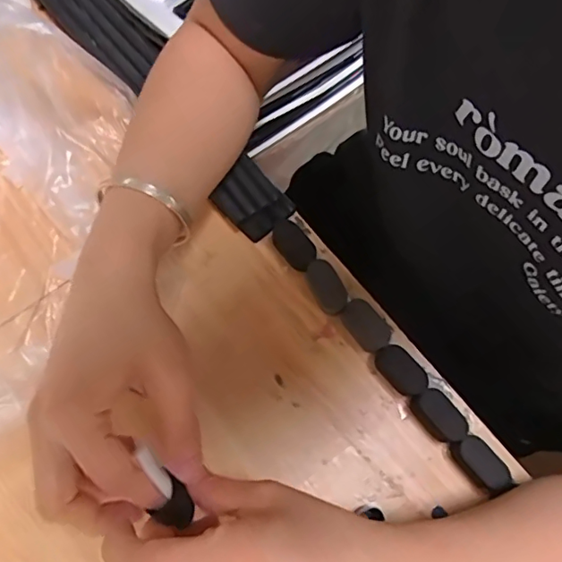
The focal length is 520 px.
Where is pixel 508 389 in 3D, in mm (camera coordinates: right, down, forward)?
(186, 89, 422)

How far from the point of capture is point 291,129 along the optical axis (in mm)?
742

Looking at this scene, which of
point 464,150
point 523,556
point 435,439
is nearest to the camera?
point 523,556

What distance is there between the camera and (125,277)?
0.245 metres

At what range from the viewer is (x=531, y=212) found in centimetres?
27.2

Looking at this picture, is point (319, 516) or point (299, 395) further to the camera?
point (299, 395)

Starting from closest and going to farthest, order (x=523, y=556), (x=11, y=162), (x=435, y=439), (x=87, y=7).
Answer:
(x=523, y=556), (x=435, y=439), (x=11, y=162), (x=87, y=7)

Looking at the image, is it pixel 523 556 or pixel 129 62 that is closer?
pixel 523 556

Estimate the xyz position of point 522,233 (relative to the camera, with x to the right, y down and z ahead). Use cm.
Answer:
(13.4, -2.6, 28.9)

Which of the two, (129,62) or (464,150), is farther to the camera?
(129,62)

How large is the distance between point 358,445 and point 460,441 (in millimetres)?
64

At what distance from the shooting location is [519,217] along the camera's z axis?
0.282 m

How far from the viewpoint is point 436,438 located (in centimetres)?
34.2

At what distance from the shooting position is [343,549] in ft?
0.715

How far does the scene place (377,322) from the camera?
1.140 ft

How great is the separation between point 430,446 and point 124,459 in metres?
0.204

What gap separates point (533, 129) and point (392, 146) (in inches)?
3.54

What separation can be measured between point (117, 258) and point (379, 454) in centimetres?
21.0

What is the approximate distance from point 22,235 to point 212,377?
0.171 metres

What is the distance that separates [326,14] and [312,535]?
292 millimetres

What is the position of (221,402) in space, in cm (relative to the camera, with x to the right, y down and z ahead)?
(-3.9, 8.0, 33.5)

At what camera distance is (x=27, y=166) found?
0.381 meters

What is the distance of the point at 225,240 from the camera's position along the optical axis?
14.88 inches
